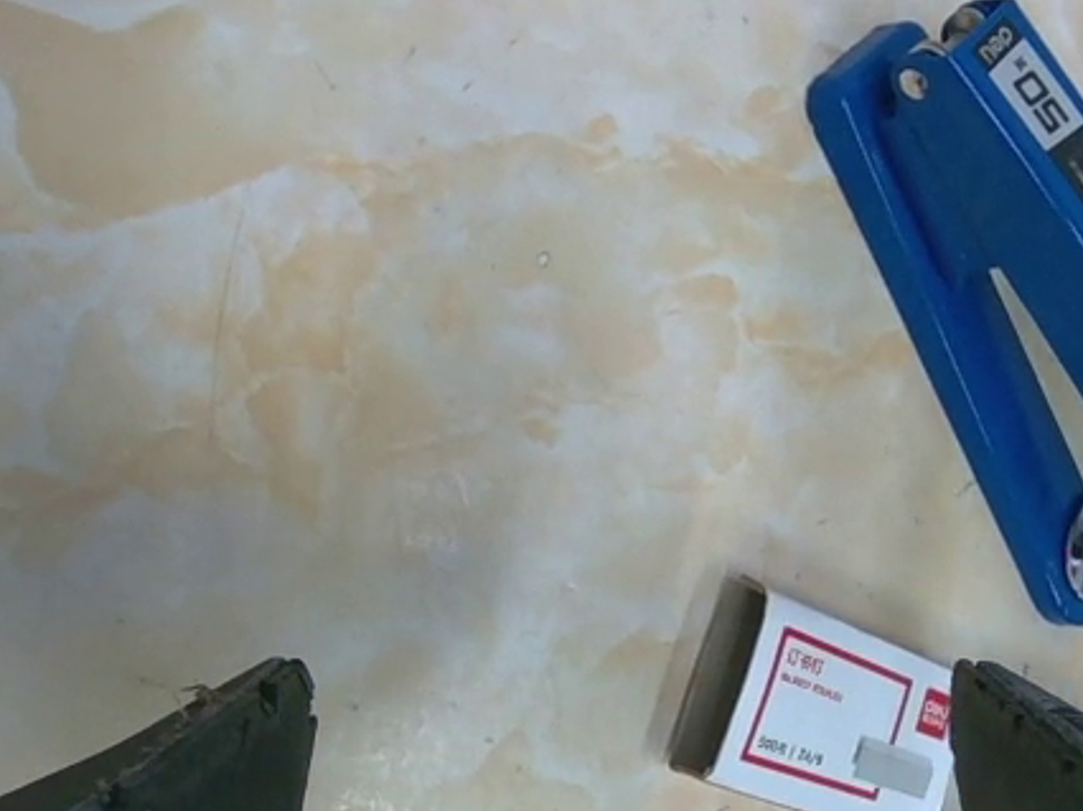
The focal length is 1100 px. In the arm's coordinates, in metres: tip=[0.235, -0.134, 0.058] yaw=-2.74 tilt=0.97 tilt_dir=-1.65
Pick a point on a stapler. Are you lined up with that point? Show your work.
Stapler: pixel (987, 179)
Going straight down, the gripper lands at: (476, 648)
Gap right in the image ≈ 0.091 m
Gap up in the image ≈ 0.086 m
Image right, in the arm's axes = (cos(yaw), sin(yaw)) = (cos(-2.74), sin(-2.74)) = (-0.920, -0.391)
Image up, in the arm's axes = (-sin(yaw), cos(yaw)) = (0.391, -0.920)
Move = gap right × image right + gap up × image up = 0.091 × (-0.920, -0.391) + 0.086 × (0.391, -0.920) = (-0.050, -0.115) m
New position = tip + move = (0.235, -0.134) + (-0.050, -0.115) = (0.185, -0.249) m
Distance to move = √((-0.050)² + (-0.115)²) = 0.125 m
Lined up (within 0.02 m)? 0.125 ≥ 0.02, so no
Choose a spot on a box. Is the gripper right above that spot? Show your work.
Box: pixel (809, 725)
Going straight down, the gripper lands at: (476, 648)
Gap right in the image ≈ 0.066 m
Gap up in the image ≈ -0.018 m
Image right, in the arm's axes = (cos(yaw), sin(yaw)) = (cos(-2.74), sin(-2.74)) = (-0.920, -0.391)
Image up, in the arm's axes = (-sin(yaw), cos(yaw)) = (0.391, -0.920)
Move = gap right × image right + gap up × image up = 0.066 × (-0.920, -0.391) + (-0.018) × (0.391, -0.920) = (-0.068, -0.009) m
New position = tip + move = (0.235, -0.134) + (-0.068, -0.009) = (0.167, -0.143) m
Distance to move = √((-0.068)² + (-0.009)²) = 0.069 m
Lined up (within 0.02 m)? 0.069 ≥ 0.02, so no
